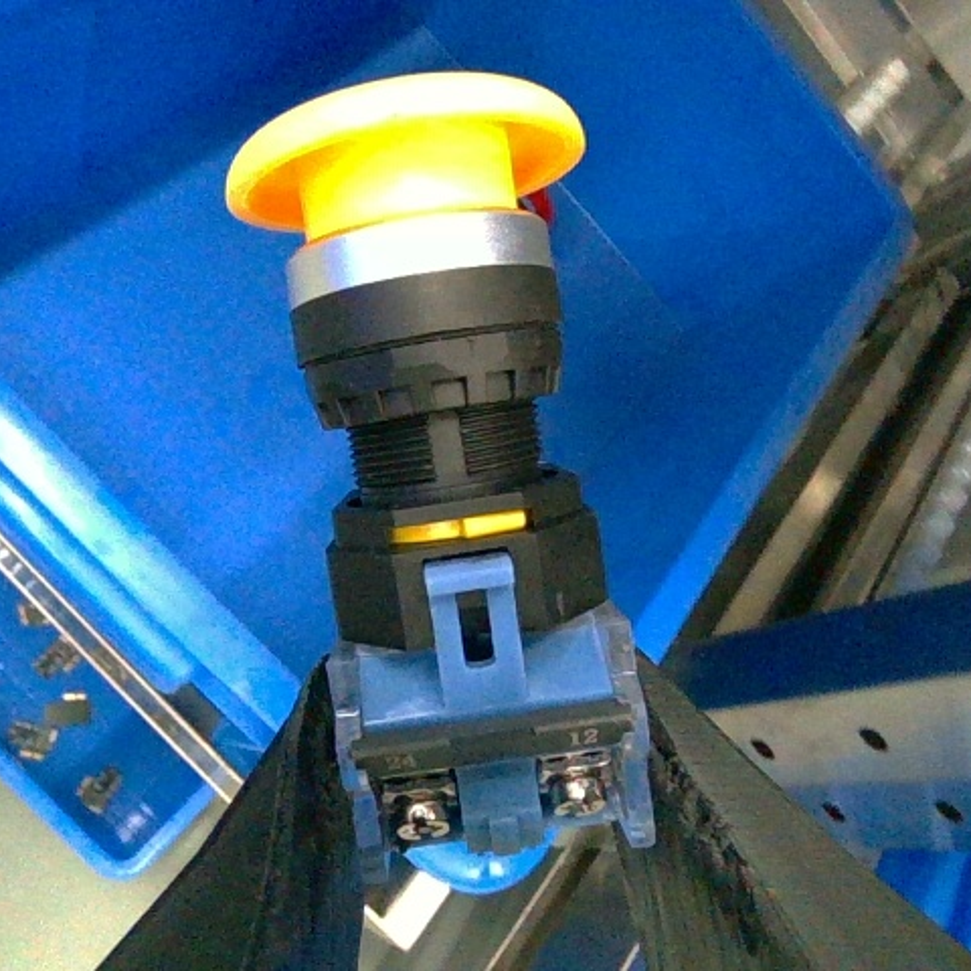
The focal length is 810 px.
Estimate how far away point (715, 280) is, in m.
0.54
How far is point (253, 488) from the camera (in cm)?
41.3
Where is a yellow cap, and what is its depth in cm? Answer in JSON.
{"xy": [371, 152], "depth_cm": 7.6}
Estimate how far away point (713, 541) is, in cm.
31.6
